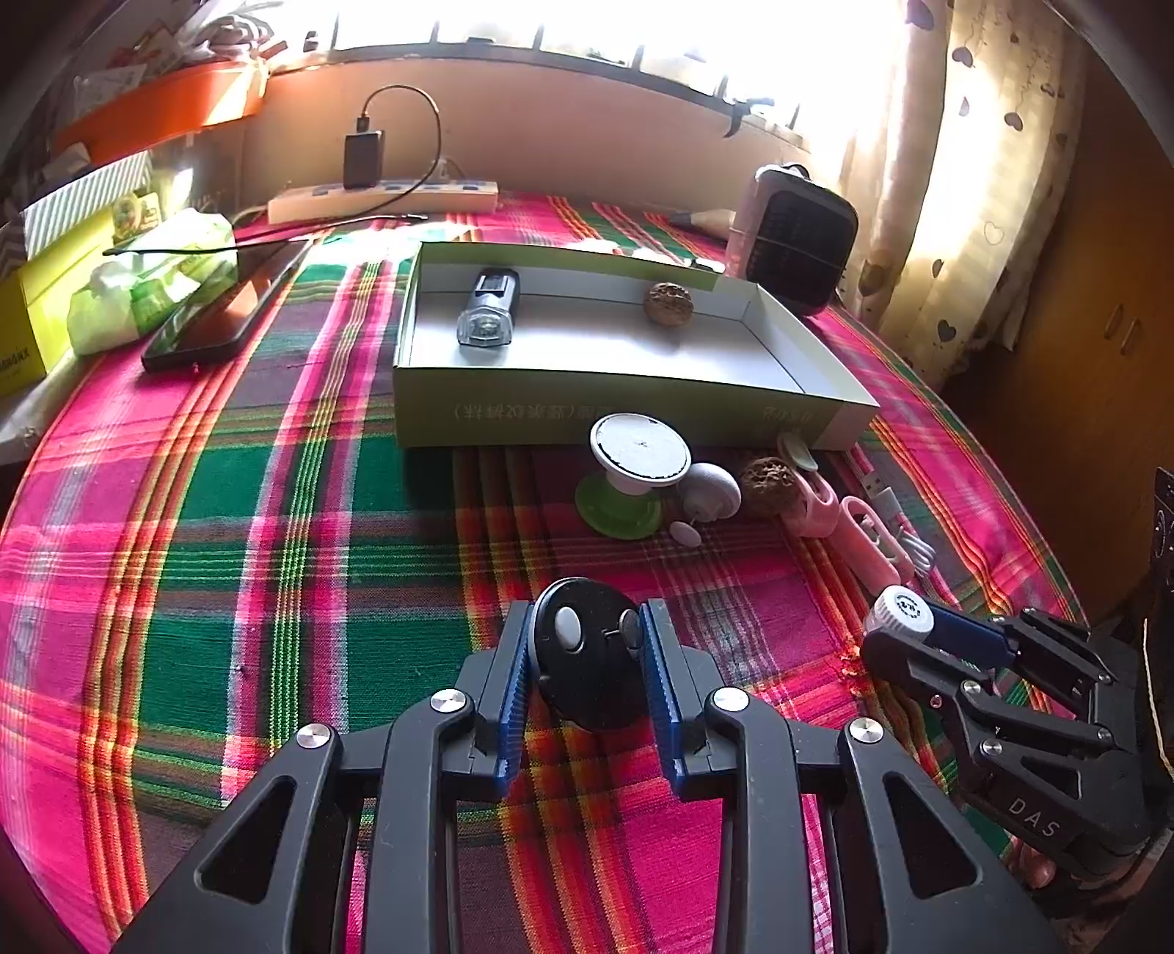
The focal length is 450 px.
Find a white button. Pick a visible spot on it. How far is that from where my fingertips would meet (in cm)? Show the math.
Where the fingertips would meet: at (585, 616), depth ≈ 13.1 cm
White button: at (569, 630), depth ≈ 10.3 cm
Forward = object depth - fingertip depth = 10.3 - 13.1 = -2.8 cm
Right of the fingertips ≈ -0.4 cm
Down from the fingertips ≈ -0.4 cm
Distance = √(forward² + right² + down²) = √((-2.8)² + (-0.4)² + (-0.4)²) = 2.9 cm
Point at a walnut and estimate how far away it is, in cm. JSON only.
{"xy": [666, 303], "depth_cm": 25.8}
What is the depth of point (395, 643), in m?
0.116
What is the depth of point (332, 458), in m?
0.153
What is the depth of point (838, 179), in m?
0.465
